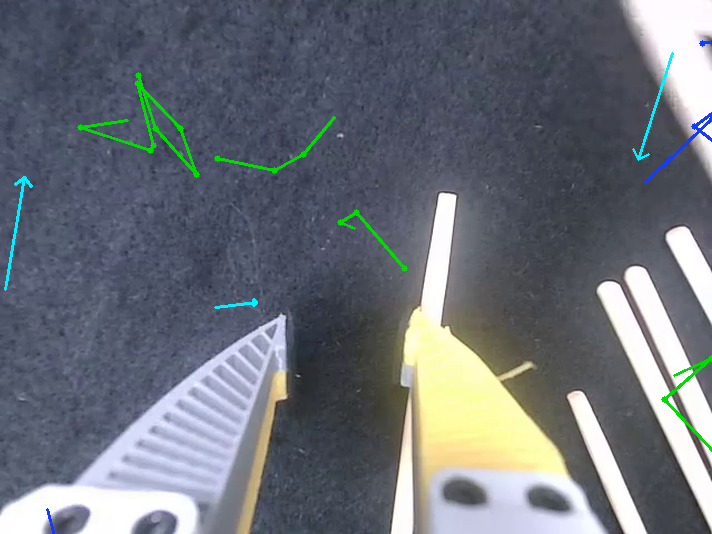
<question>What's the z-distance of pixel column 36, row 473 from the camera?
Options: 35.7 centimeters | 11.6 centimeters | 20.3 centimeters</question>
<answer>11.6 centimeters</answer>
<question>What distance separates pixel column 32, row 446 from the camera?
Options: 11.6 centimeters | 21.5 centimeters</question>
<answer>11.6 centimeters</answer>
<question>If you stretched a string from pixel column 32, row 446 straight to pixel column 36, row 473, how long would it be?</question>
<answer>0.6 centimeters</answer>
